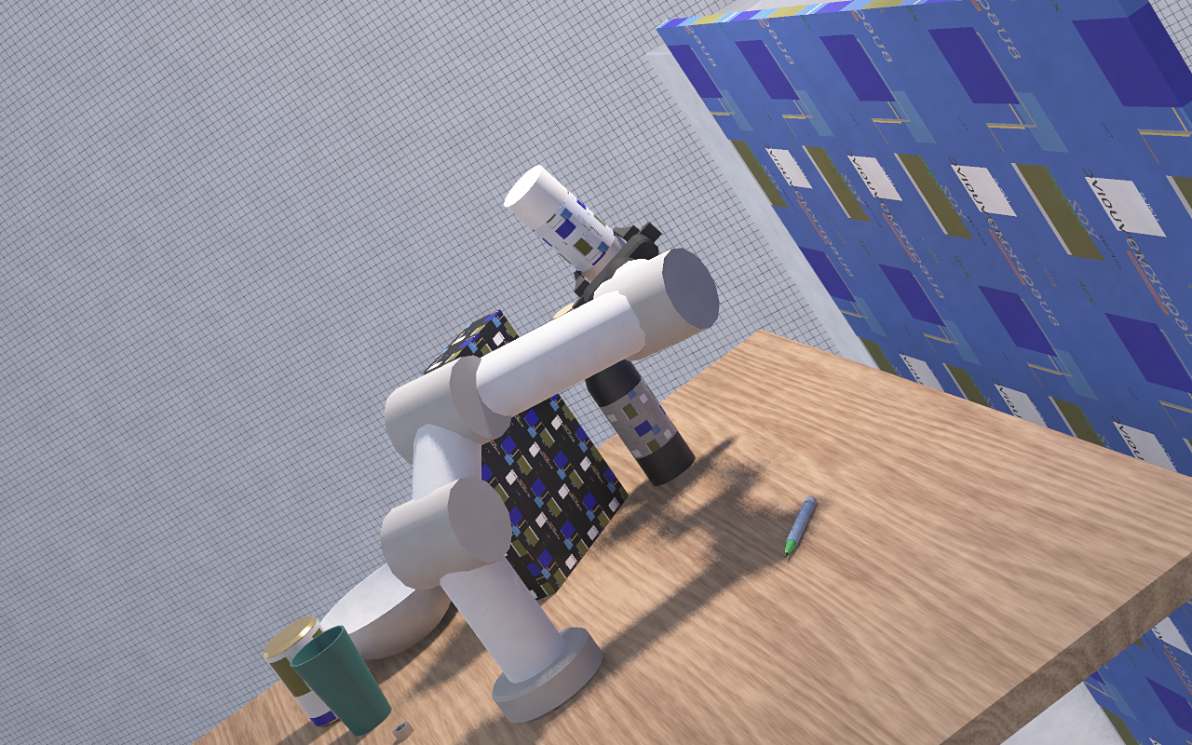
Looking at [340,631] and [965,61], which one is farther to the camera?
[340,631]

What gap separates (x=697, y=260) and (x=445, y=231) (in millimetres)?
2864

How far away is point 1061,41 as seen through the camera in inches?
74.69

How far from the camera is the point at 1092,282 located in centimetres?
220.0

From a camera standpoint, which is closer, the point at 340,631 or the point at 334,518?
the point at 340,631

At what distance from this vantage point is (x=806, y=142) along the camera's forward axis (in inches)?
108.95

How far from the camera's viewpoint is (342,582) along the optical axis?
5.827 metres

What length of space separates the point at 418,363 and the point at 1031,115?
3.489 meters

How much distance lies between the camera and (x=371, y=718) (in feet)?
8.658

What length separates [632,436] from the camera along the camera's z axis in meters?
2.772

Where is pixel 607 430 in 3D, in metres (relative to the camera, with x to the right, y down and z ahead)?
(0.026, 0.130, 5.374)

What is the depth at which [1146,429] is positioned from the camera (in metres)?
2.337

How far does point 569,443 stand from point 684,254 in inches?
16.44

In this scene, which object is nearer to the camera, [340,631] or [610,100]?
[340,631]

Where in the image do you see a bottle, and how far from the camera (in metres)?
(639, 420), 2.764 metres

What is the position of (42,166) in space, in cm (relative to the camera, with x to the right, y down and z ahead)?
(-127.8, -47.6, 555.0)

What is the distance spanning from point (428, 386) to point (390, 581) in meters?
0.605

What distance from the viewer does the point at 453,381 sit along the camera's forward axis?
2.375 meters
